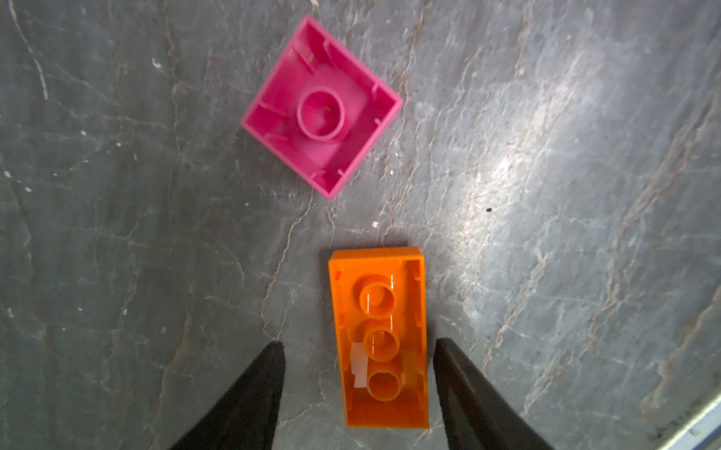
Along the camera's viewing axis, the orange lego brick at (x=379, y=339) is 9.3 centimeters out.
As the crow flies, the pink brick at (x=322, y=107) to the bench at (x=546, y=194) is 8.1 centimeters.
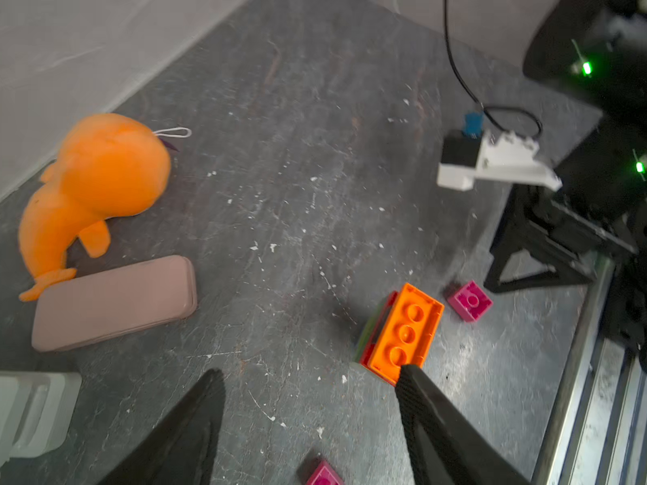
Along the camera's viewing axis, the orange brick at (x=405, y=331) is 20.2 centimeters out.
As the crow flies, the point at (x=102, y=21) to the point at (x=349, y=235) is 45.9 centimeters.
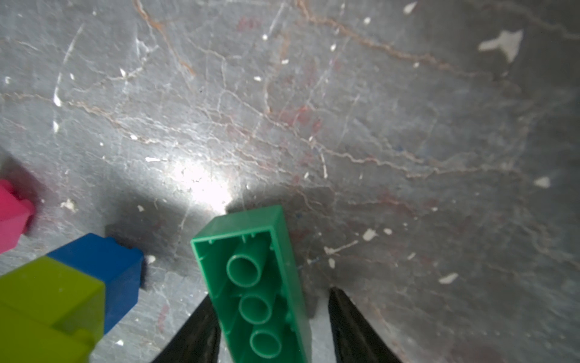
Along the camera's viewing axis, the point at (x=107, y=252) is 10.2 centimeters out.
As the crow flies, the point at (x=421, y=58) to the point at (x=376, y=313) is 10.1 centimeters.
